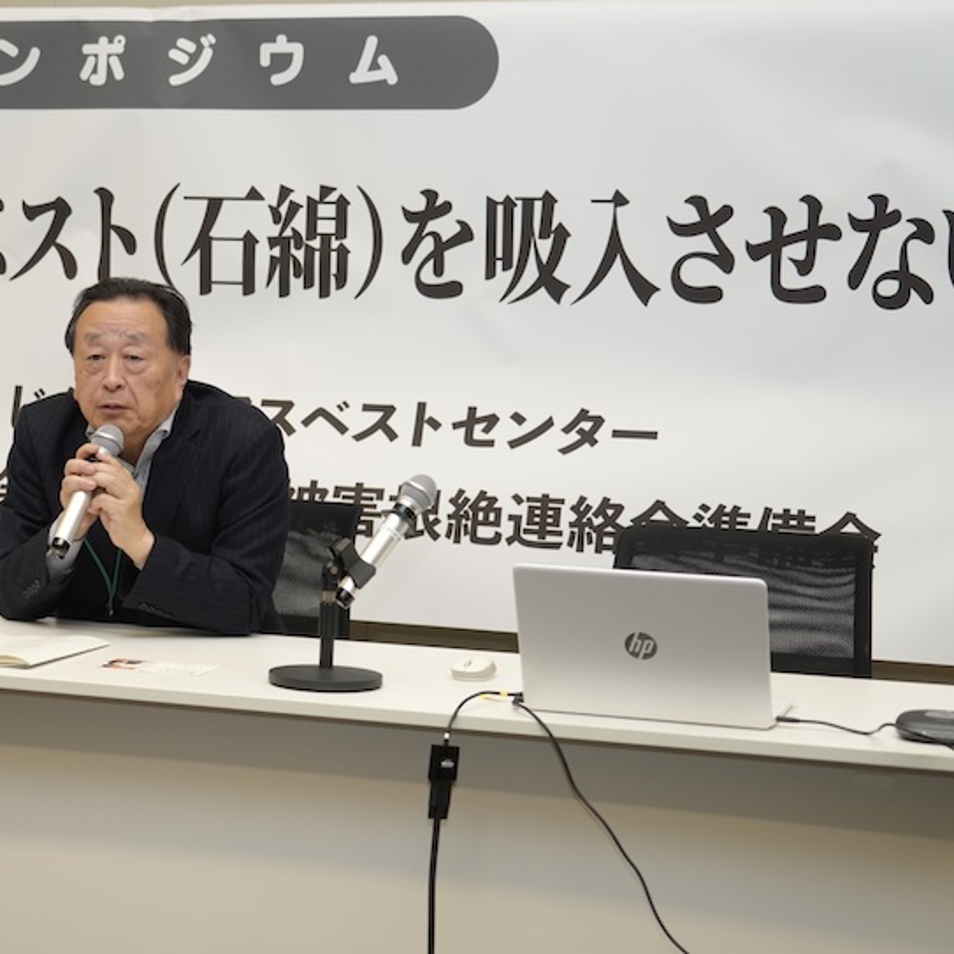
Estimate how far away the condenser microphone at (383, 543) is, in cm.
329.7
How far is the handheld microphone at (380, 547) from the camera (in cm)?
329.7
